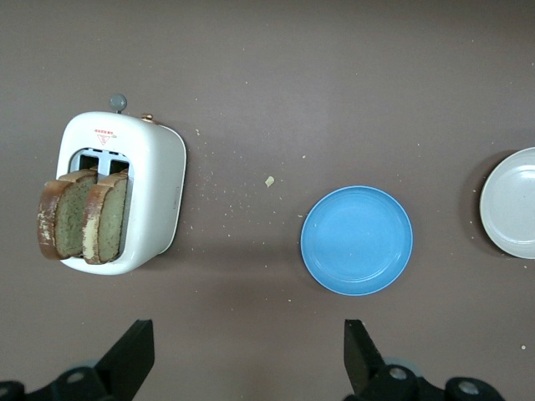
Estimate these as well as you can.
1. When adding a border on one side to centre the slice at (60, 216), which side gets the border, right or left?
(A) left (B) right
A
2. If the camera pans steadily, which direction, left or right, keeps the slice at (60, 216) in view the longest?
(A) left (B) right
A
